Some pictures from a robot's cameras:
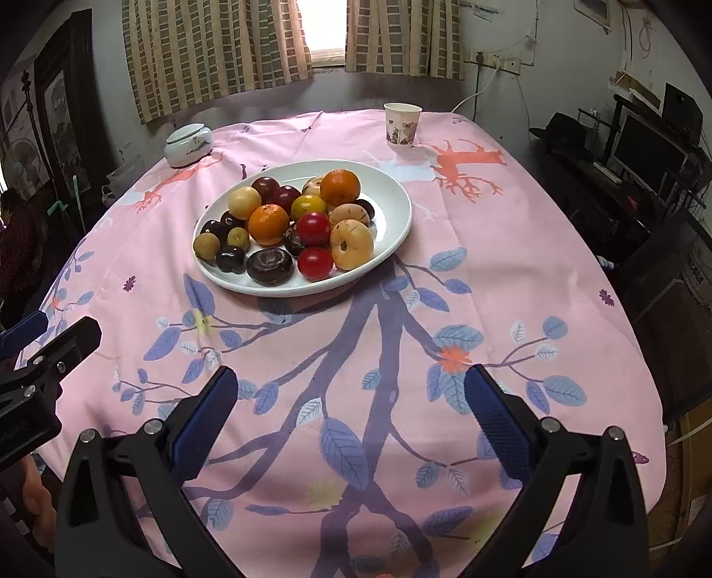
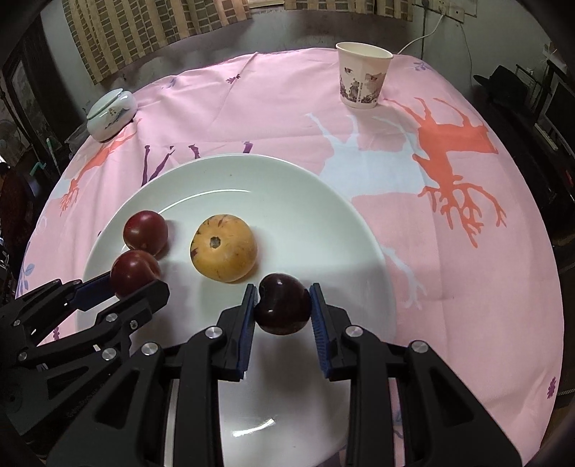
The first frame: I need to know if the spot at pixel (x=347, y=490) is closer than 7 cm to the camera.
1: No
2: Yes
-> 1: No
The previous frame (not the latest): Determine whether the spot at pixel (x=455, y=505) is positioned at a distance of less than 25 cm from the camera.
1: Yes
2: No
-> 1: Yes
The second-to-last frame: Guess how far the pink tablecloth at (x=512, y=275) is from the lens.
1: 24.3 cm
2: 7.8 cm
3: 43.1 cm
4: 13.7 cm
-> 1: 24.3 cm
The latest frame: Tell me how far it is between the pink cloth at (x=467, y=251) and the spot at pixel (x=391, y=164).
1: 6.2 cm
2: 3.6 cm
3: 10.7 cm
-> 3: 10.7 cm
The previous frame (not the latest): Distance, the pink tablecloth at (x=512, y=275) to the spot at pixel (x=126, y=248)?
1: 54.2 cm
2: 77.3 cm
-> 1: 54.2 cm
